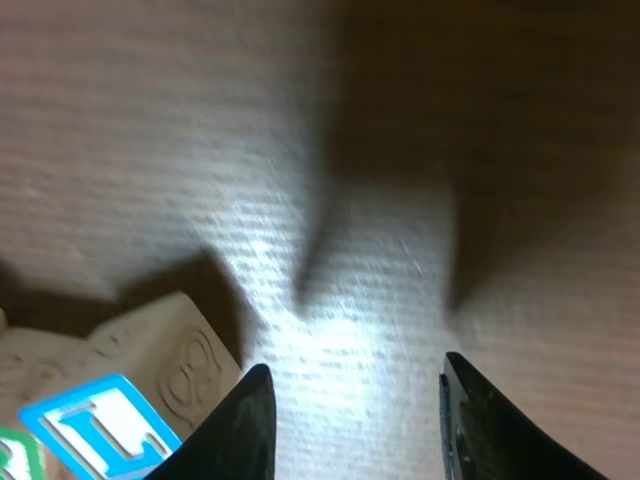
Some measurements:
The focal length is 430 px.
Q1. Estimate the true distance between the spot at pixel <164, 400> and the spot at pixel <415, 134>. Report lengths in inches. Round it. Reply in plain English.
A1. From the spot at pixel <164, 400> to the spot at pixel <415, 134> it is 3 inches.

Q2. How far is the spot at pixel <415, 134> from me, looking through this camera? Report lengths in inches. Round it. Reply in plain English.
A2. From the viewpoint of this photo, the spot at pixel <415, 134> is 3 inches away.

Q3. What's the distance from my viewpoint to the spot at pixel <194, 279>? Report lengths in inches. Round it. Reply in plain English.
A3. Seen from the camera, the spot at pixel <194, 279> lies at a depth of 4 inches.

Q4. At what distance from the camera does the spot at pixel <318, 364> appear? Report lengths in inches. Round it. Reply in plain English.
A4. The spot at pixel <318, 364> sits 5 inches from the camera.

Q5. How far is the spot at pixel <46, 428> from me, looking through this camera? Report lengths in inches. Round it. Reply in plain English.
A5. From where the picture was taken, the spot at pixel <46, 428> is about 4 inches away.

Q6. how far the spot at pixel <336, 295> from the spot at pixel <46, 428>
Report lengths in inches. Round it. Reply in plain English.
A6. The straight-line distance between the spot at pixel <336, 295> and the spot at pixel <46, 428> is 3 inches.

Q7. Less than 8 inches between the lens and the spot at pixel <422, 300>? Answer yes or no.
A7. yes

Q8. The spot at pixel <164, 400> — depth? Report lengths in inches. Round it. Reply in plain English.
A8. The image puts the spot at pixel <164, 400> at a depth of 4 inches.

